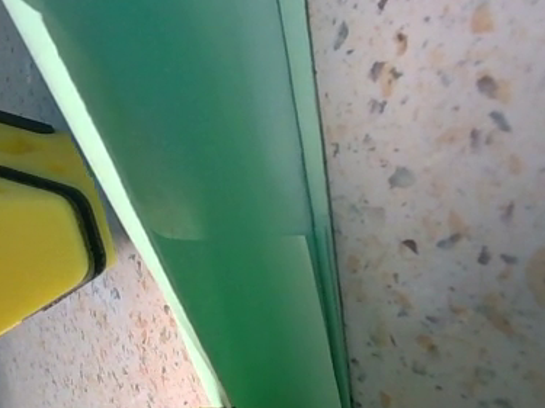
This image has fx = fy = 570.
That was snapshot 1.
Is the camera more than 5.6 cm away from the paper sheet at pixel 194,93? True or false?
true
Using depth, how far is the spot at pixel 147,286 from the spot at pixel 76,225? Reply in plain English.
The distance is about 5.2 cm.
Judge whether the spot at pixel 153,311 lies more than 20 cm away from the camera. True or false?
false
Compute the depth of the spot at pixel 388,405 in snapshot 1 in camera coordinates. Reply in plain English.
It's about 7.6 cm away.
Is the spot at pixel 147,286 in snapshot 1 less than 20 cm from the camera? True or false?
true
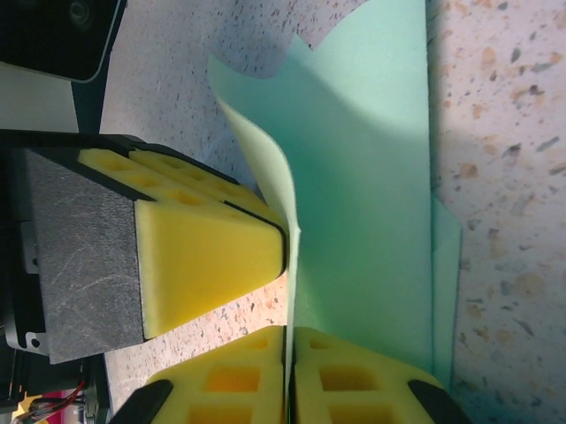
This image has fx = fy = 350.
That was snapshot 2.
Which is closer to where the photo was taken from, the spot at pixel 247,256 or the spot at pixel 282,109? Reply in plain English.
Going with the spot at pixel 247,256.
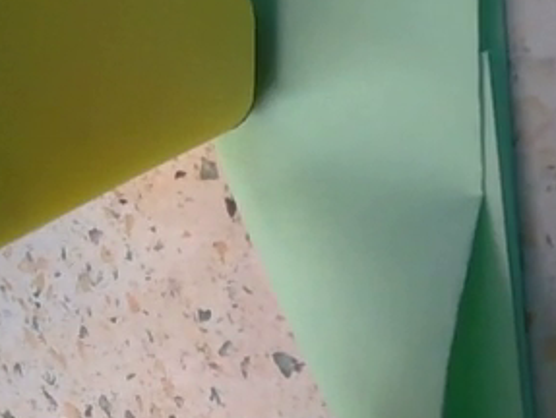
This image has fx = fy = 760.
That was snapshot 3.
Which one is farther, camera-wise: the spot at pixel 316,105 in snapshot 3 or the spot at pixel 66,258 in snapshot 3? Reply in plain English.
The spot at pixel 66,258 in snapshot 3 is deeper.
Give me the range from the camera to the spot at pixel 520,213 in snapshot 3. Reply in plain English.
The camera is 7.3 cm from the spot at pixel 520,213 in snapshot 3.
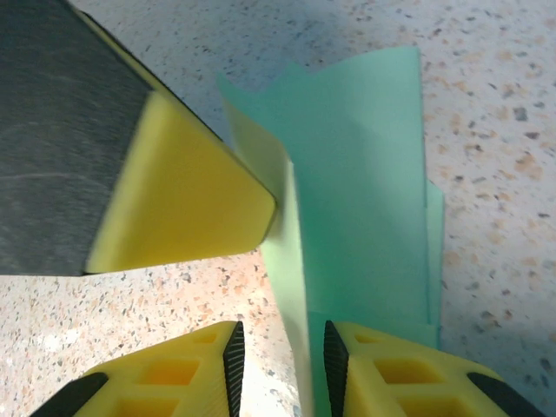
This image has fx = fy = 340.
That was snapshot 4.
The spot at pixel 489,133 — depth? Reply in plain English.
Somewhere near 10.3 cm.
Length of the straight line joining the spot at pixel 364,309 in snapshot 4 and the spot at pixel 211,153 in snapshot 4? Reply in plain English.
The distance is about 7.0 cm.
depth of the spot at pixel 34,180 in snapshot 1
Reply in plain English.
9.7 cm.
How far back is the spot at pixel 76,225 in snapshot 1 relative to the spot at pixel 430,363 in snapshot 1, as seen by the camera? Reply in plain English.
It's 2.1 cm farther away.
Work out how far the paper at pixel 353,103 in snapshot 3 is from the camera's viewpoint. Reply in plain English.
The depth is 8.3 cm.
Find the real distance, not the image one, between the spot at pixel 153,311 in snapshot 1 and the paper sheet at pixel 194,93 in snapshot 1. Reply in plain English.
~6.9 cm
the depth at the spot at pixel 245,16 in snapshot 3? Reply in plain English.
Maybe 8.4 cm.
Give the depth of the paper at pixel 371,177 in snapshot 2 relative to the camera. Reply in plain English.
Close to 9.1 cm.
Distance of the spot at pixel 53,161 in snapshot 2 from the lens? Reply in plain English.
Roughly 8.2 cm from the viewpoint.
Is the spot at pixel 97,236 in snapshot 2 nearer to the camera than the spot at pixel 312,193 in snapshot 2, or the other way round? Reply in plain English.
The spot at pixel 97,236 in snapshot 2 sits closer.
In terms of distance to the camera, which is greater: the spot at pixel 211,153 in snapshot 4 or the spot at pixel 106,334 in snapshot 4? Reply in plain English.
The spot at pixel 106,334 in snapshot 4 is more distant.
